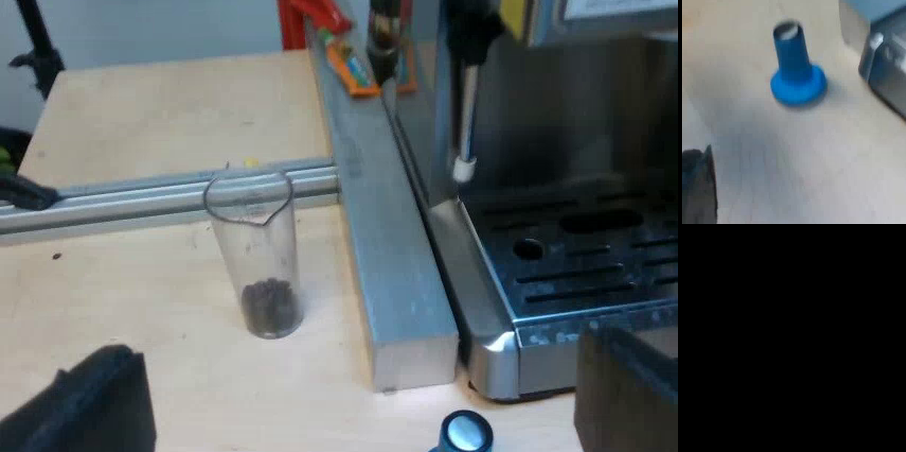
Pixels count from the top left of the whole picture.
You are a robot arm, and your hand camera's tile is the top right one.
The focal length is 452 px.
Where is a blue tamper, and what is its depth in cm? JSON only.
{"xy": [796, 69], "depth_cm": 38.2}
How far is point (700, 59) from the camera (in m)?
0.461
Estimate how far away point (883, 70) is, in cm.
36.6
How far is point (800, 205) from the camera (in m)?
0.333
